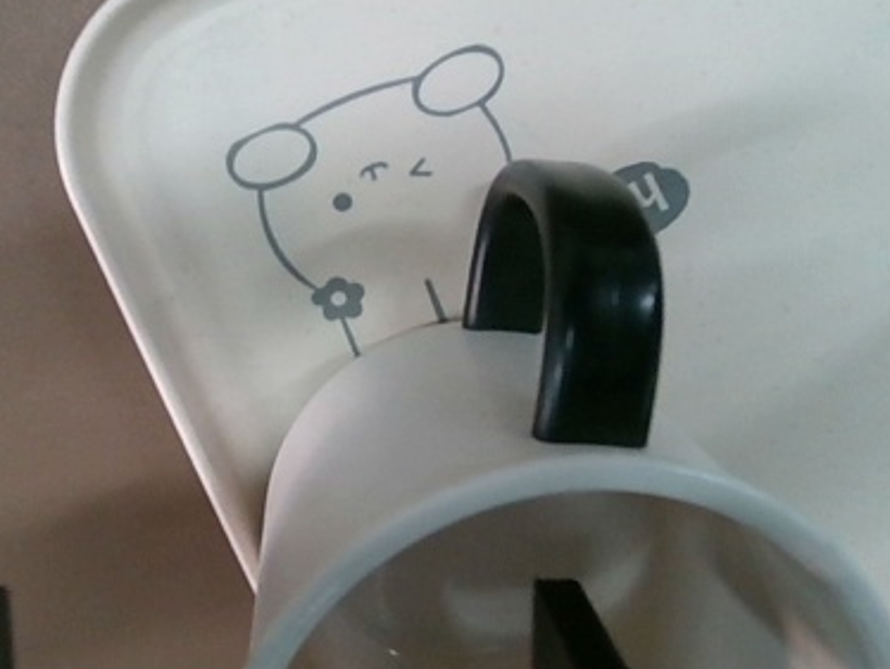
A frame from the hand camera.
**Cropping in from just one edge, from which edge, bottom or top, would the bear drawing at (362, 186) survive longer than the cup at (374, 489)?**
bottom

**Would the cup at (374, 489) need a longer hook than the bear drawing at (362, 186) to pull it in to the camera?**
no

